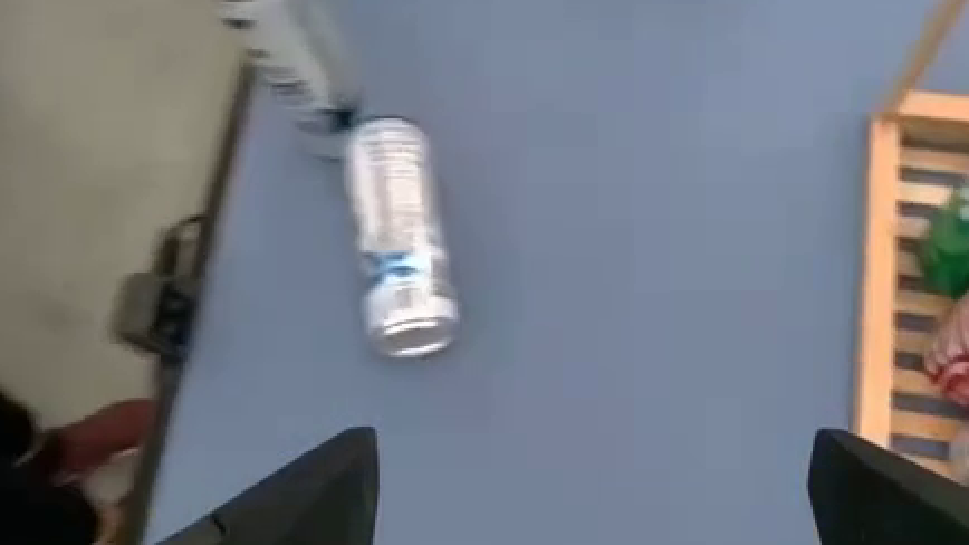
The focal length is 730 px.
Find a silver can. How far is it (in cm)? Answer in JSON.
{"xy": [271, 10], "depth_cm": 41.2}
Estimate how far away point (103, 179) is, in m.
1.556
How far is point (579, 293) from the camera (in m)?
0.490
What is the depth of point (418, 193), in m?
0.474
